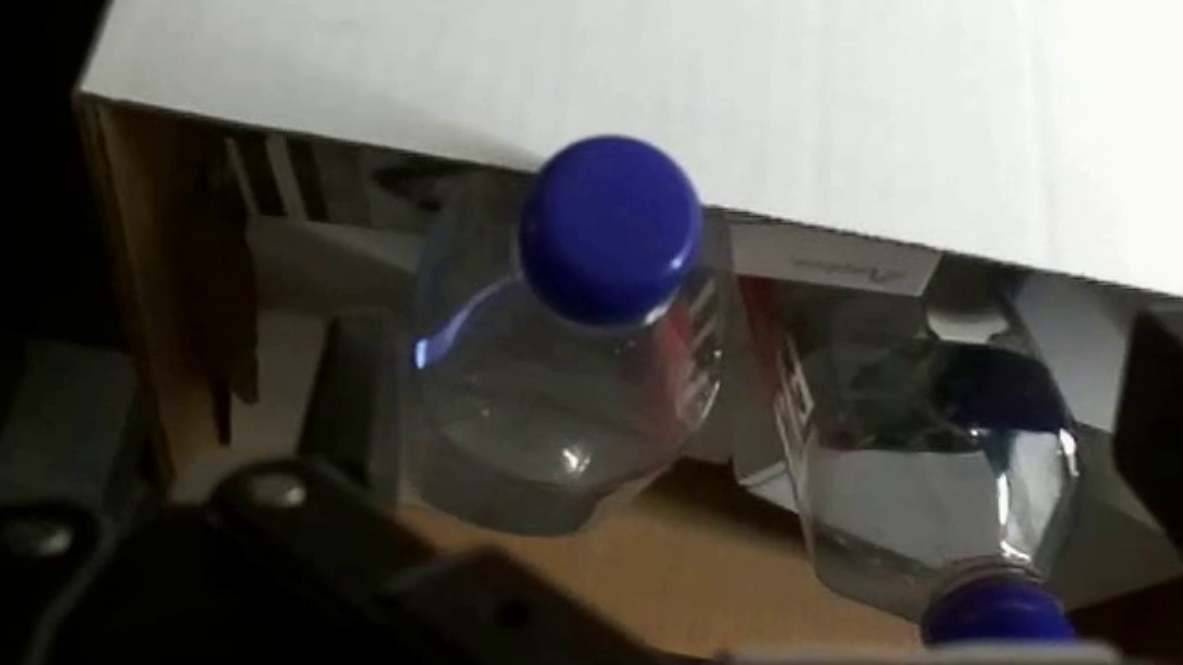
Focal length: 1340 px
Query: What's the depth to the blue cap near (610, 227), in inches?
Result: About 8.5 inches.
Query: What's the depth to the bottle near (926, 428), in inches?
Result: About 12.6 inches.
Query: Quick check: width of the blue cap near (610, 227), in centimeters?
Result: About 3.0 centimeters.
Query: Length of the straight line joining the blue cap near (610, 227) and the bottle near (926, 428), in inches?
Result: About 5.5 inches.
